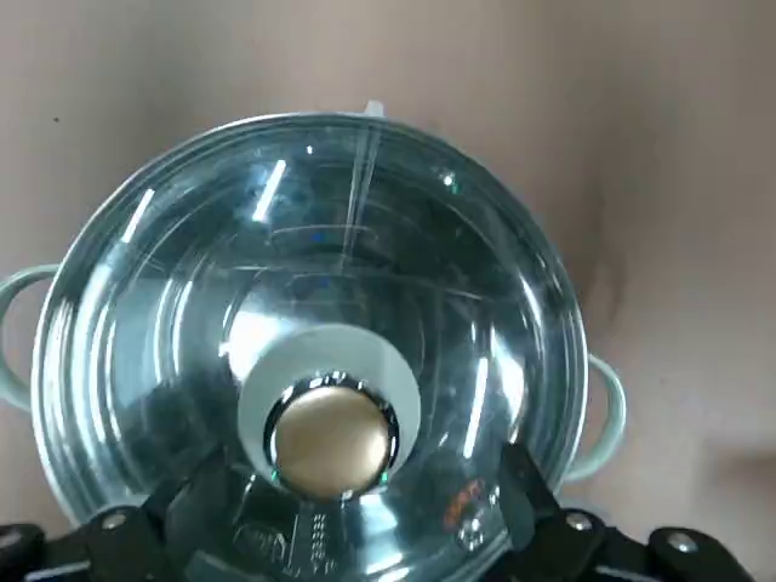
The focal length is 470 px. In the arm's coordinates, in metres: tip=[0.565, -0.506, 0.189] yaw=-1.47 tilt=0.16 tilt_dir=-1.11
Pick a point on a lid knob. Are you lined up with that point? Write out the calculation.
Lid knob: pixel (331, 434)
Spot straight below the gripper: (364, 448)
Offset right in the picture ≈ -0.011 m
Offset up in the picture ≈ 0.005 m
Picture right, in the arm's axes = (cos(yaw), sin(yaw)) = (cos(-1.47), sin(-1.47)) = (0.101, -0.995)
Picture up, in the arm's axes = (-sin(yaw), cos(yaw)) = (0.995, 0.101)
Move = offset right × picture right + offset up × picture up = -0.011 × (0.101, -0.995) + 0.005 × (0.995, 0.101) = (0.004, 0.011) m
Target = tip + move = (0.565, -0.506) + (0.004, 0.011) = (0.569, -0.495) m
Length of the move = √(0.004² + 0.011²) = 0.012 m
Lined up (within 0.02 m)? 0.012 < 0.02, so yes
